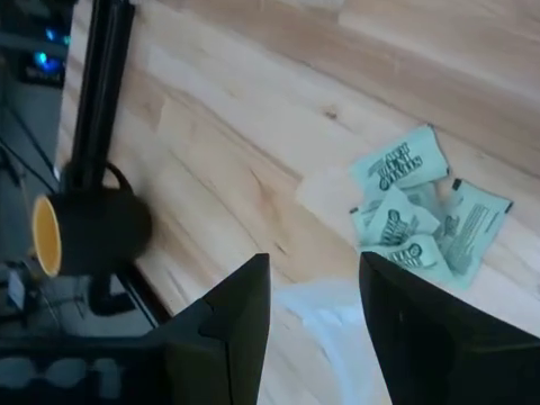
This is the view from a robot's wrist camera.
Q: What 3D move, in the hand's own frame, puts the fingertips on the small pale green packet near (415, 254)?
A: right: 6.9 cm; down: 4.8 cm; forward: 10.3 cm
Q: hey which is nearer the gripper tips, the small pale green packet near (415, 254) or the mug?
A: the small pale green packet
